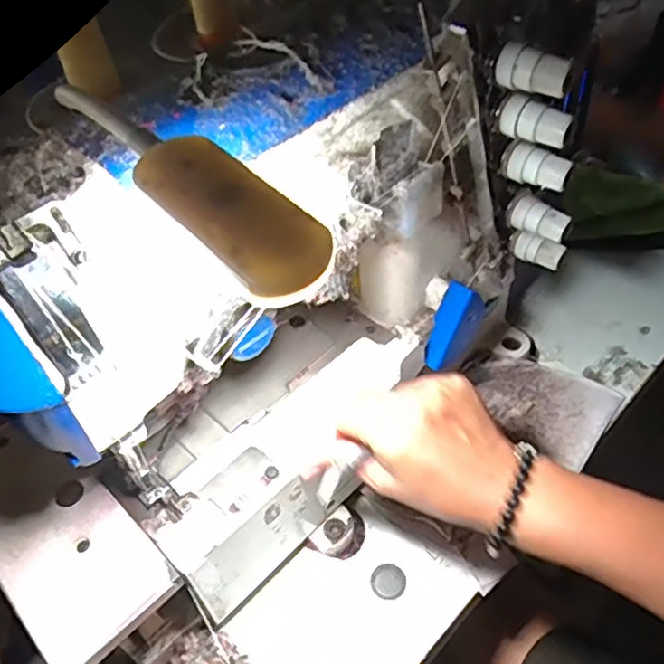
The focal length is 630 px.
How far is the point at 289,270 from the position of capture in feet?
0.622

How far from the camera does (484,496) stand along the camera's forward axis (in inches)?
13.94

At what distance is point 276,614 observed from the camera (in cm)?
44.1

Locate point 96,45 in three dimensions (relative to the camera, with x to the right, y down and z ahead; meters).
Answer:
(-0.194, -0.235, 0.514)

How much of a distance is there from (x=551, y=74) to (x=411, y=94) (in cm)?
7.3

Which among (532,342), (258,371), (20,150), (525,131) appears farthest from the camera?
(532,342)

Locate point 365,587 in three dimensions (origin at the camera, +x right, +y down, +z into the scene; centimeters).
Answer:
(2.4, 18.3, 44.9)

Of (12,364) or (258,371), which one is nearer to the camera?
(12,364)

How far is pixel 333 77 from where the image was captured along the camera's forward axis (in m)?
0.303

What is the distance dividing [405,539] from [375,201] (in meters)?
0.268

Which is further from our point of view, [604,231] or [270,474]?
[604,231]

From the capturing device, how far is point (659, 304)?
0.604 metres

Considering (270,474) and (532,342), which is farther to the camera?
(532,342)

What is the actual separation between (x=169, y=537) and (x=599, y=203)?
549mm

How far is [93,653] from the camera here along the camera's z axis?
0.335 meters

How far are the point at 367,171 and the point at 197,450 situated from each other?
21.6 centimetres

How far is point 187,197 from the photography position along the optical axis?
0.202m

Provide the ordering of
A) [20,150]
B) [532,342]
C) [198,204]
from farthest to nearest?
[532,342] > [20,150] > [198,204]

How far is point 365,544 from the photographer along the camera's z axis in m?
0.469

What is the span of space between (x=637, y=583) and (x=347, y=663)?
0.195m

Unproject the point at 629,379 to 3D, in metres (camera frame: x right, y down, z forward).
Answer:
(0.260, 0.042, 0.547)

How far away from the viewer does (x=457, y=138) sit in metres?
0.340

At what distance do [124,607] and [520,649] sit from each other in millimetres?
334
